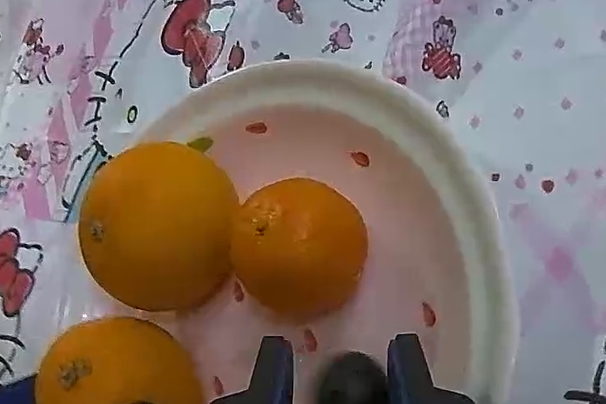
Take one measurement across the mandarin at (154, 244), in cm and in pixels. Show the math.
Physical size ≈ 6.0 cm
Endpoints: (147, 310), (165, 143)
Apparent size = √((165 − 147)² + (310 − 143)²) = 168 px
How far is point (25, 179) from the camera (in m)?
0.268
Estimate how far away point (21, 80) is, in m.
0.297
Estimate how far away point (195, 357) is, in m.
0.199
